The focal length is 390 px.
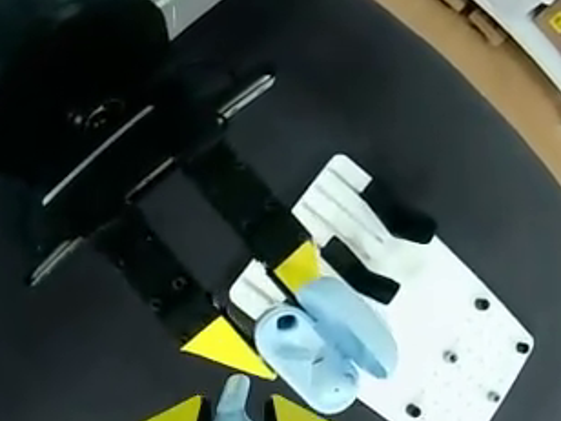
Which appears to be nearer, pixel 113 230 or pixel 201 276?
pixel 113 230

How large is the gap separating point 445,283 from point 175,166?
28.0 cm

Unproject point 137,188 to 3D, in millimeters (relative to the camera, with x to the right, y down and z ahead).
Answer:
(-53, -9, 139)

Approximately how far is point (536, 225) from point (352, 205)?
0.772ft

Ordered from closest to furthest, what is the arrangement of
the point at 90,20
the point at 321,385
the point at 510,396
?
the point at 90,20, the point at 321,385, the point at 510,396

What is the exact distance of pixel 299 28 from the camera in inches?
14.34

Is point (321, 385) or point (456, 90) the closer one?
point (321, 385)

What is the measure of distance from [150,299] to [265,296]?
6.89 inches

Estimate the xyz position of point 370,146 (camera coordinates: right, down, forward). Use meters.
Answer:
(0.084, -0.061, 0.351)

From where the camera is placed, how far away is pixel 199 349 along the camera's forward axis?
0.14m

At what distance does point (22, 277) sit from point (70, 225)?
0.21m

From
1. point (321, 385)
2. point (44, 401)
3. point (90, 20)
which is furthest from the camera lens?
point (44, 401)

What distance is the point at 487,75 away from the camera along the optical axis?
4.367 feet

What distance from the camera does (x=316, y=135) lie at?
344mm

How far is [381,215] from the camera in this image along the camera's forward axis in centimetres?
30.8

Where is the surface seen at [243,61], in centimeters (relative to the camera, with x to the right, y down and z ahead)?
(-3.3, -14.3, 34.7)

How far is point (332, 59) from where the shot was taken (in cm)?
36.3

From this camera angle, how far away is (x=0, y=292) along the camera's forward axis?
0.27 m

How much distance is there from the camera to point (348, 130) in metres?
0.35

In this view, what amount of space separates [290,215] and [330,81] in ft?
0.82

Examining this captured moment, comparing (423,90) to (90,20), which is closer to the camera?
(90,20)

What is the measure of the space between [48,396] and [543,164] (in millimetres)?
582

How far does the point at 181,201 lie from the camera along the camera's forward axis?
12.32 inches
